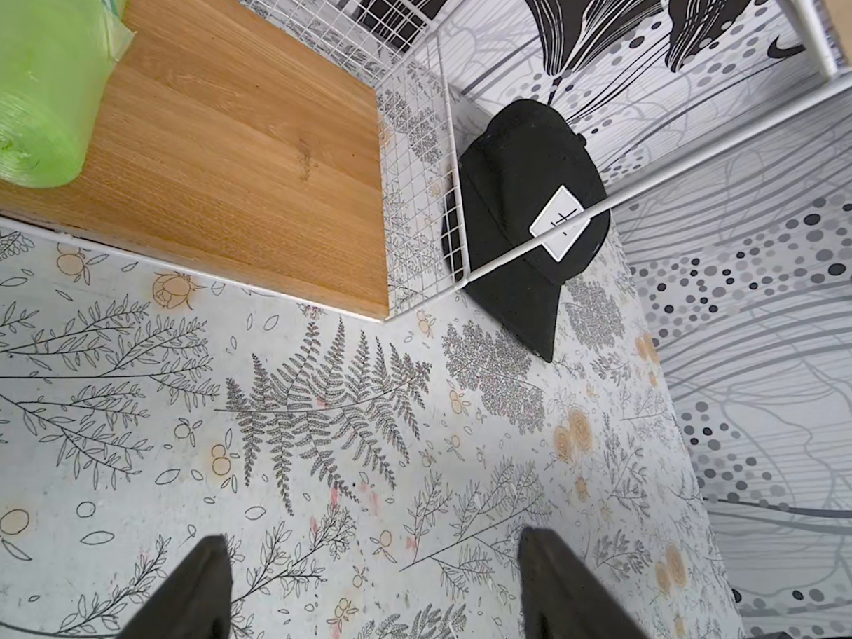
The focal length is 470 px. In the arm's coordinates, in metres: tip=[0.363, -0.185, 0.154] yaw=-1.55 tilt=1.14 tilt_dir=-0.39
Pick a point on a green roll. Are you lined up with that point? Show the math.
Green roll: pixel (38, 36)
Going straight down, the gripper lands at: (134, 560)
Gap right in the image ≈ -0.092 m
Gap up in the image ≈ 0.158 m
Image right, in the arm's axes = (cos(yaw), sin(yaw)) = (cos(-1.55), sin(-1.55)) = (0.021, -1.000)
Image up, in the arm's axes = (-sin(yaw), cos(yaw)) = (1.000, 0.021)
Move = gap right × image right + gap up × image up = -0.092 × (0.021, -1.000) + 0.158 × (1.000, 0.021) = (0.156, 0.095) m
Target = tip + move = (0.363, -0.185) + (0.156, 0.095) = (0.519, -0.090) m
Distance to move = √(0.156² + 0.095²) = 0.183 m
Lined up (within 0.02 m)? 0.183 ≥ 0.02, so no
